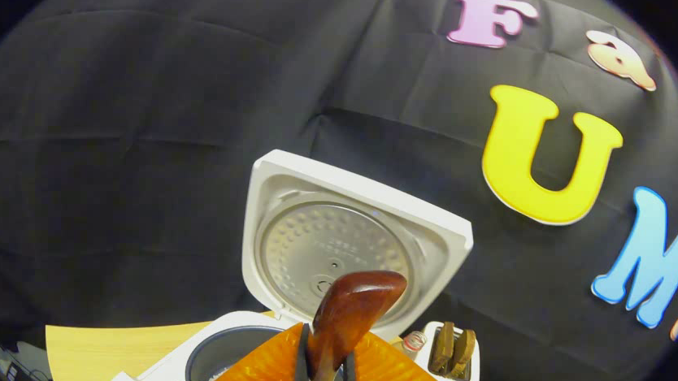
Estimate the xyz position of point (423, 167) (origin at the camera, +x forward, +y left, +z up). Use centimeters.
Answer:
(60.9, -20.3, 6.5)

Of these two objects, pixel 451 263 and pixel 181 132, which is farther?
pixel 181 132

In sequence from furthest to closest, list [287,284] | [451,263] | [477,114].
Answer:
[477,114]
[287,284]
[451,263]

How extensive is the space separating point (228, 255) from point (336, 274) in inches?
31.66

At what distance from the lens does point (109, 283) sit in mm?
602

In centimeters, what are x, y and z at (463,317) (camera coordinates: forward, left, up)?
(49.0, -29.8, -32.2)

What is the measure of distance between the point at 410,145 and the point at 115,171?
2.825 feet

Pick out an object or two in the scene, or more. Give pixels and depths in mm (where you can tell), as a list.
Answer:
- open lid (354, 235): 247 mm
- rice cooker (180, 374)

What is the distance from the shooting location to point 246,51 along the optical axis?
2.217 ft

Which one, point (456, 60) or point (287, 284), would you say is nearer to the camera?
point (287, 284)

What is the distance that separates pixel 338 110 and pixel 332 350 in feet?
2.631

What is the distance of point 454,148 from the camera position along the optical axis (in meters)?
0.563

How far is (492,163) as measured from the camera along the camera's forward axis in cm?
50.4

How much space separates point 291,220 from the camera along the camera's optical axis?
26.2 cm

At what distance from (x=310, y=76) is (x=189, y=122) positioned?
0.437 m

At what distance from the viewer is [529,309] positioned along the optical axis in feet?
1.317

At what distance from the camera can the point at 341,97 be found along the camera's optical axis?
2.600ft

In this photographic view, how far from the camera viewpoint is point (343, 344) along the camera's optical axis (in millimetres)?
87
